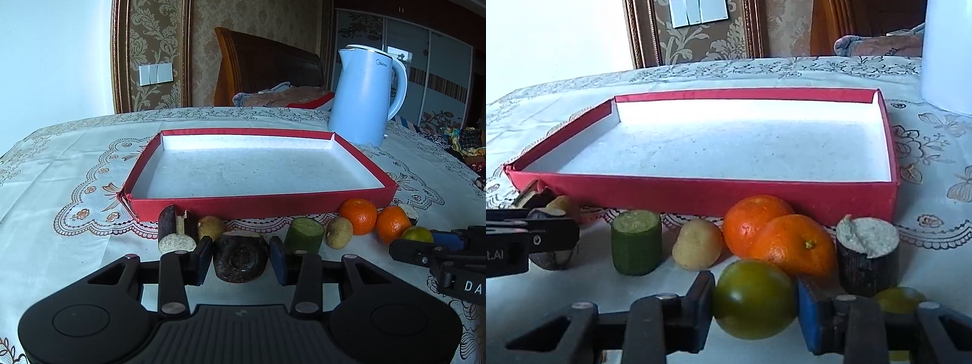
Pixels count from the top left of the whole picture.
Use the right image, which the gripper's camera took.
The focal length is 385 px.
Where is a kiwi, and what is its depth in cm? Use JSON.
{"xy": [697, 244], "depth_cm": 21.2}
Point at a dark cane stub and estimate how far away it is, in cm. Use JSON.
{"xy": [869, 254], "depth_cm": 17.7}
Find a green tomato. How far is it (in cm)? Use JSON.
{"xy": [754, 298], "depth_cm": 12.3}
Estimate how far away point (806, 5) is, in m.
1.263
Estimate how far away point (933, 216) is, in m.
0.240
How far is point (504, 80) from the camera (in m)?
0.907
